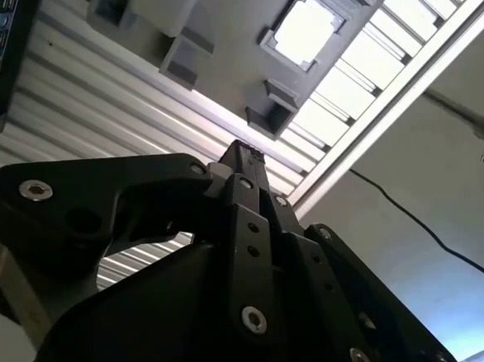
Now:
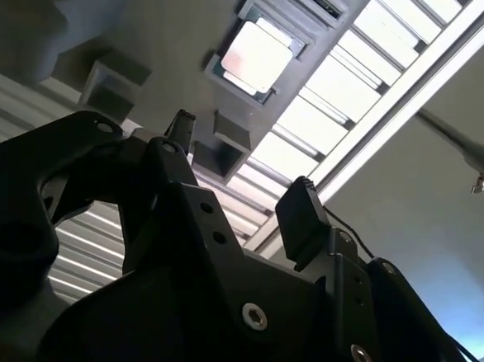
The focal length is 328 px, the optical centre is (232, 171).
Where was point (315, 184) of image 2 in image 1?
[346, 146]
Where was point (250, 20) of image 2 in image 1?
[300, 0]
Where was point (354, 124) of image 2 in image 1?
[381, 91]
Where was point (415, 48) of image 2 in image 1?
[434, 23]
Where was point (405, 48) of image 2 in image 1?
[425, 24]
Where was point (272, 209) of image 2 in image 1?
[307, 170]
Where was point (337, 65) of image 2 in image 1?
[368, 39]
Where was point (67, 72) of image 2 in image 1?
[145, 48]
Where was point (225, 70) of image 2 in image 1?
[277, 43]
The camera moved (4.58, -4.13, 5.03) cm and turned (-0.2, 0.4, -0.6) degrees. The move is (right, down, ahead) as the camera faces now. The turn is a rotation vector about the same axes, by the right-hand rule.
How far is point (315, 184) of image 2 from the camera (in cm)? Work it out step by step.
In image 1: (346, 146)
Lens distortion: small
Corrected for the turn = (346, 146) rotated by (0.2, -0.4, 0.6) degrees = (344, 146)
Parallax in y = 146 - 184 = -38 px
Pixels from centre = 146 - 171 = -25 px
Depth = (focal length * move down - pixels from centre * move ahead) / parallax = (328 * (-4.13) - (-25) * 5.03) / (-38) = (-1354.64 - (-125.75)) / (-38) = -1228.89 / (-38) = 32.3 cm
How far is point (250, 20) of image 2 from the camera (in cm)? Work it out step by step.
In image 1: (300, 0)
Lens distortion: small
Corrected for the turn = (300, 0) rotated by (0.2, -0.4, 0.6) degrees = (300, -1)
Parallax in x = 300 - 250 = 50 px
Pixels from centre = 300 - 232 = 68 px
Depth = (focal length * move right - pixels from centre * move ahead) / parallax = (328 * 4.58 - 68 * 5.03) / 50 = (1502.24 - 342.04) / 50 = 1160.2 / 50 = 23.2 cm
